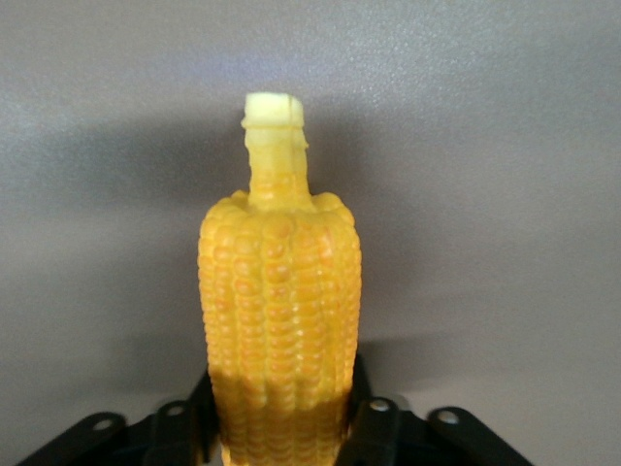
<question>Give a pixel on the corn, and its distance along the optical axis in cm. If something is missing from the image, reply "absent".</question>
<answer>column 282, row 292, 10.4 centimeters</answer>
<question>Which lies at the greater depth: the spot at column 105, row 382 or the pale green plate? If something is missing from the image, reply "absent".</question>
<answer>absent</answer>
<question>distance between the spot at column 71, row 252 and the spot at column 586, row 222, in cm? Just the number.</question>
<answer>19.3</answer>
